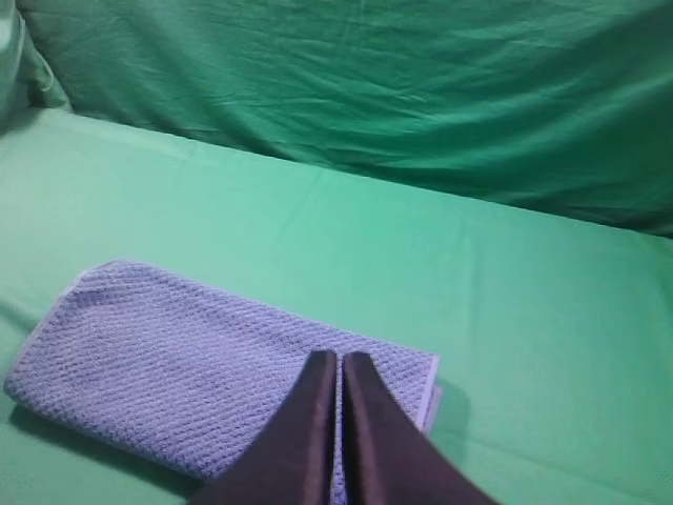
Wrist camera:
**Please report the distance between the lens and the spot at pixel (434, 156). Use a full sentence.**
The spot at pixel (434, 156) sits 75.8 centimeters from the camera.

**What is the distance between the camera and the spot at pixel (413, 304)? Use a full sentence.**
The estimated depth of the spot at pixel (413, 304) from the camera is 60.2 centimeters.

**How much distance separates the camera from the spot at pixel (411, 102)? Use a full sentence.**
The range from the camera to the spot at pixel (411, 102) is 71.8 centimeters.

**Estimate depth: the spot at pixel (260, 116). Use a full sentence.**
The spot at pixel (260, 116) lies at roughly 84.0 centimeters from the camera.

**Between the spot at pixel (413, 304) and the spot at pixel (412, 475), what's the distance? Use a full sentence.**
Measured in 3D, the distance from the spot at pixel (413, 304) to the spot at pixel (412, 475) is 53.8 centimeters.

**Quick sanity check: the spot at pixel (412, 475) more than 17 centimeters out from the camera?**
no

